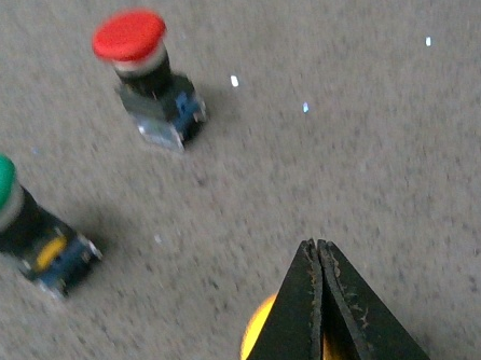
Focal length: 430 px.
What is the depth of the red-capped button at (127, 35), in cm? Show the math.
True size ≈ 3.5 cm
Opposite edges: (94, 35), (163, 35)
Size in pixels = 163 - 94 = 69 px
Distance from the camera = focal length × true size / size in pixels = 430 × 3.5 / 69 = 21.8 cm
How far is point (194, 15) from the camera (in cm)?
34.2
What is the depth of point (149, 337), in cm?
19.1
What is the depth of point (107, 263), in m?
0.22
